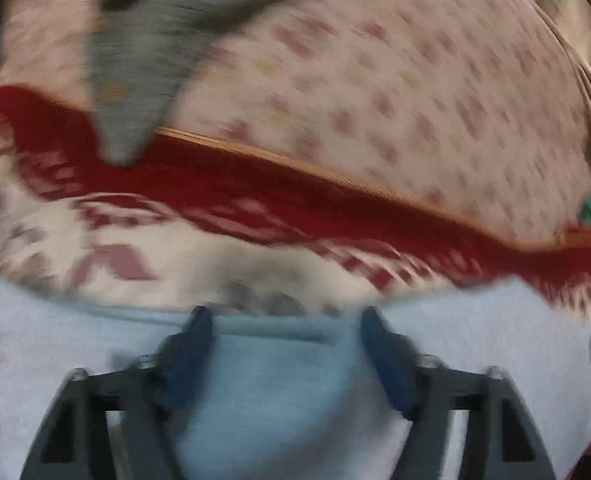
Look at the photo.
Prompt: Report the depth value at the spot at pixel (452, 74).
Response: 24.7 cm

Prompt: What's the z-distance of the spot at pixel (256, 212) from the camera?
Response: 25.6 cm

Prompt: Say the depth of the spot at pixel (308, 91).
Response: 24.8 cm

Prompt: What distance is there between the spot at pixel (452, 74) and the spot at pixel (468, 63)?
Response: 4.5 cm

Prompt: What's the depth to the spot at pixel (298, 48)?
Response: 23.4 cm

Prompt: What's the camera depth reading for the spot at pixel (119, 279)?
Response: 15.5 cm

